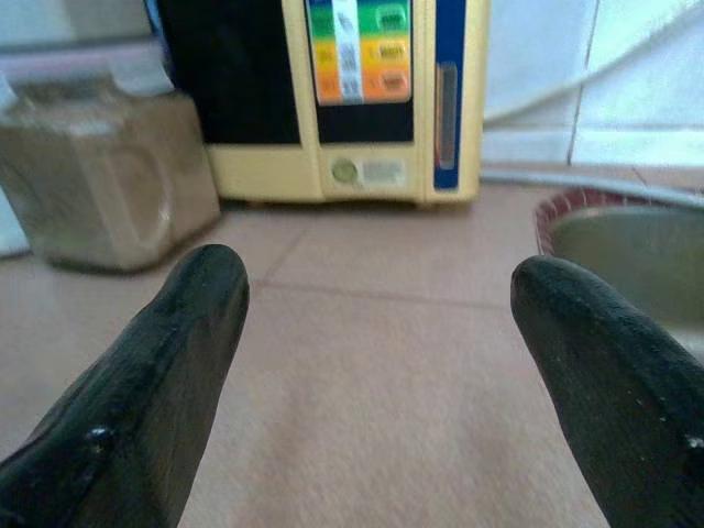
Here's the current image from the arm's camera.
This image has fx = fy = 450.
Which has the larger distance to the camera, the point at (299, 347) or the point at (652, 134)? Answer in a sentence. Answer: That's the point at (652, 134).
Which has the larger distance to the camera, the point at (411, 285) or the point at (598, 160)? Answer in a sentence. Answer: That's the point at (598, 160).
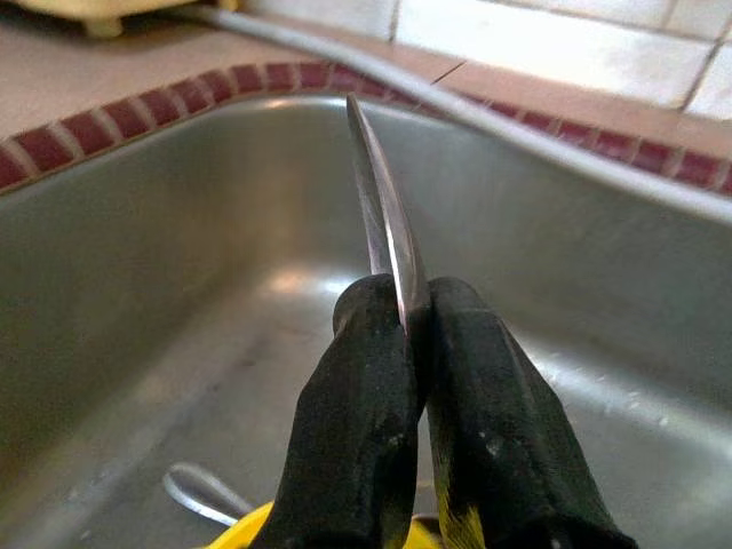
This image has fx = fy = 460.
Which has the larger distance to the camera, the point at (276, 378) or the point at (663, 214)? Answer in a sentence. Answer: That's the point at (276, 378).
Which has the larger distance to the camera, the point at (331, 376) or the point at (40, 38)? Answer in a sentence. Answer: That's the point at (40, 38).
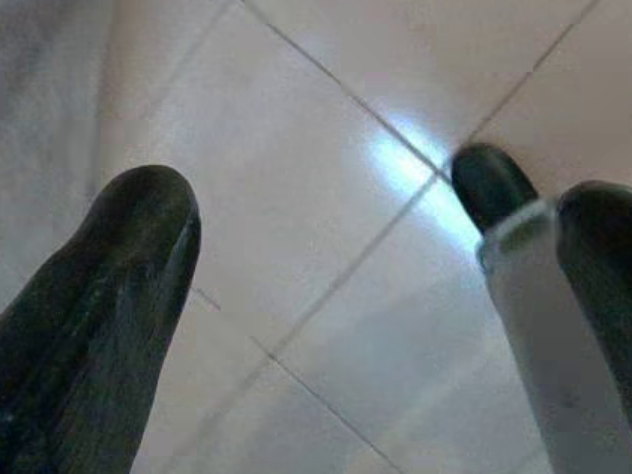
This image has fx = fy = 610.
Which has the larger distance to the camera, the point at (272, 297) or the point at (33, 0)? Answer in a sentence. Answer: That's the point at (272, 297).
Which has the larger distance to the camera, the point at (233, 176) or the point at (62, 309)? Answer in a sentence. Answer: That's the point at (233, 176).
